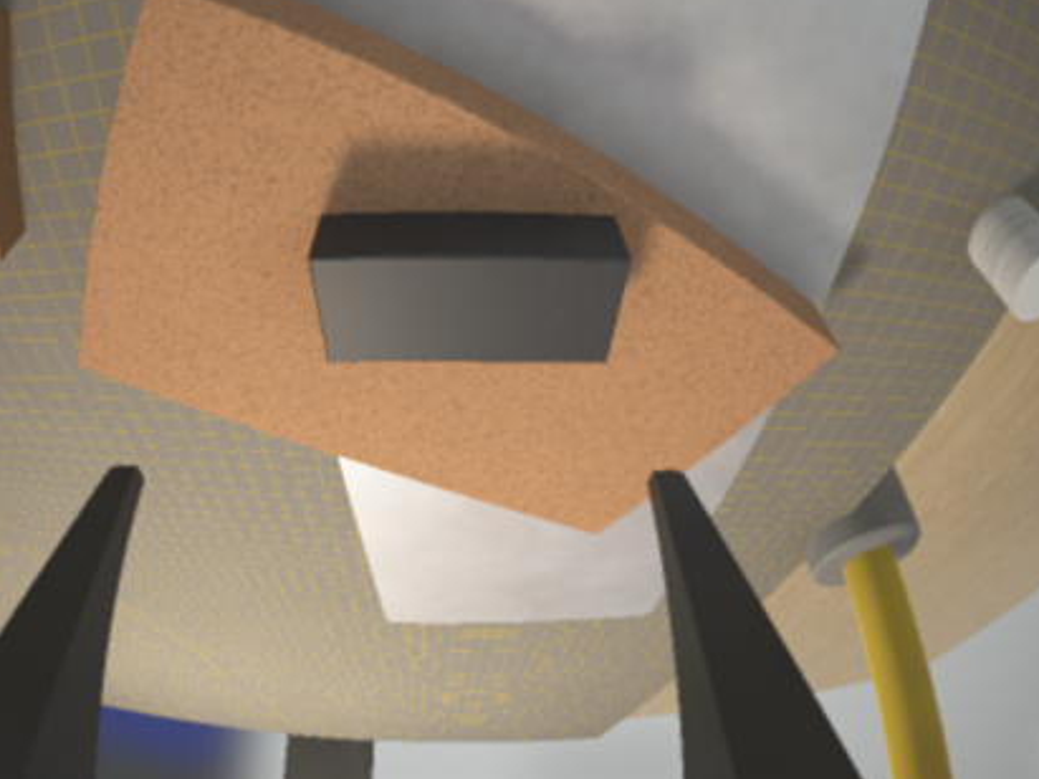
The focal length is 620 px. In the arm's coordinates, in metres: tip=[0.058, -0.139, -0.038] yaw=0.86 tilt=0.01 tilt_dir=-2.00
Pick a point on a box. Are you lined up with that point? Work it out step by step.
Box: at (468, 287)
Going straight down, the gripper lands at: (403, 289)
Offset right in the image ≈ 0.017 m
Offset up in the image ≈ 0.002 m
Image right, in the arm's axes = (cos(yaw), sin(yaw)) = (cos(0.86), sin(0.86)) = (0.652, 0.758)
Image up, in the arm's axes = (-sin(yaw), cos(yaw)) = (-0.758, 0.652)
Move = offset right * image right + offset up * image up = 0.017 * (0.652, 0.758) + 0.002 * (-0.758, 0.652) = (0.010, 0.014) m
Goal = tip + move = (0.058, -0.139) + (0.010, 0.014) = (0.068, -0.125) m
Distance to move = sqrt(0.010^2 + 0.014^2) = 0.017 m
Lined up (within 0.02 m)? 0.017 < 0.02, so yes
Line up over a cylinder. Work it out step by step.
Cylinder: at (1022, 259)
Going straight down, the gripper lands at: (403, 289)
Offset right in the image ≈ 0.230 m
Offset up in the image ≈ 0.018 m
Image right, in the arm's axes = (cos(yaw), sin(yaw)) = (cos(0.86), sin(0.86)) = (0.652, 0.758)
Image up, in the arm's axes = (-sin(yaw), cos(yaw)) = (-0.758, 0.652)
Move = offset right * image right + offset up * image up = 0.230 * (0.652, 0.758) + 0.018 * (-0.758, 0.652) = (0.136, 0.186) m
Goal = tip + move = (0.058, -0.139) + (0.136, 0.186) = (0.194, 0.047) m
Distance to move = sqrt(0.136^2 + 0.186^2) = 0.230 m
Lined up before the move (within 0.02 m)? 0.230 >= 0.02, so no
